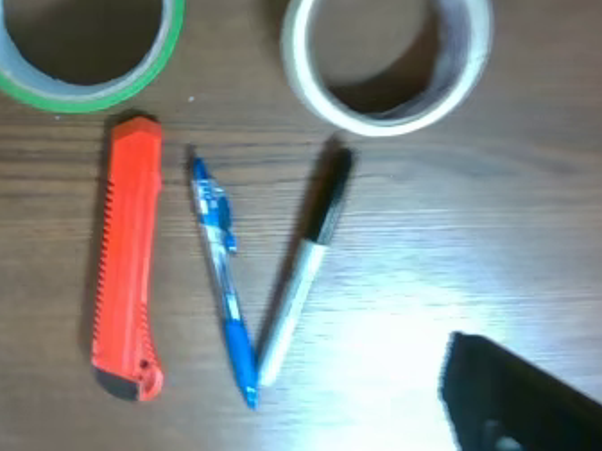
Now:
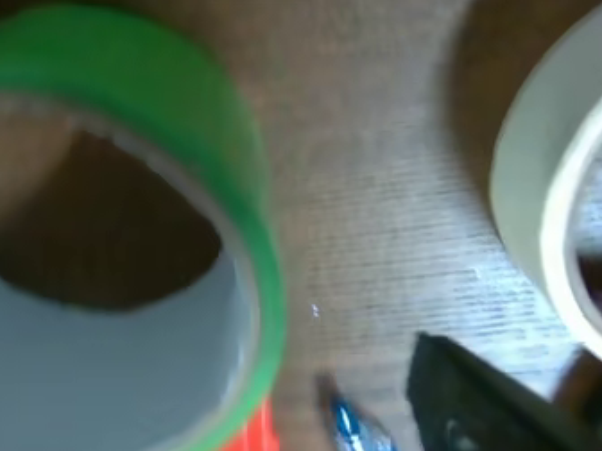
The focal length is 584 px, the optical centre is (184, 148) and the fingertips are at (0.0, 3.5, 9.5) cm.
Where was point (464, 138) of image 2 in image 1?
[270, 14]
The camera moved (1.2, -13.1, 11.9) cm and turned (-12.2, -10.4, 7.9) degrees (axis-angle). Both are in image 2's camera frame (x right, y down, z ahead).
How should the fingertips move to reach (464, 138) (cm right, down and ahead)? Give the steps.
Same point in image 1: (270, 14)
Lens distortion: small
Corrected for the turn = (270, 14) rotated by (12.2, 10.4, -7.9) degrees = (363, -155)
Shift in y = -155 − 138 = -293 px
Pixels from centre = -155 − 148 = -303 px
Depth = (focal length × move down − pixels from centre × move ahead) ÷ shift = (584 × (-13.1) − (-303) × 11.9) ÷ (-293) = (-7650.4 − (-3605.7)) ÷ (-293) = -4044.7 ÷ (-293) = 13.8 cm
Right of the camera = (x − centre x) × depth ÷ focal length = (464 − 184) × 13.8 ÷ 584 = 6.6 cm
Down from the camera = (y − centre y) × depth ÷ focal length = (138 − 148) × 13.8 ÷ 584 = -0.2 cm
Offset = (right, down, depth) − fingertips = (6.6, -0.2, 13.8) − (0.0, 3.5, 9.5) = (6.6, -3.7, 4.3) cm
Would closing now pinch that exact spot? no
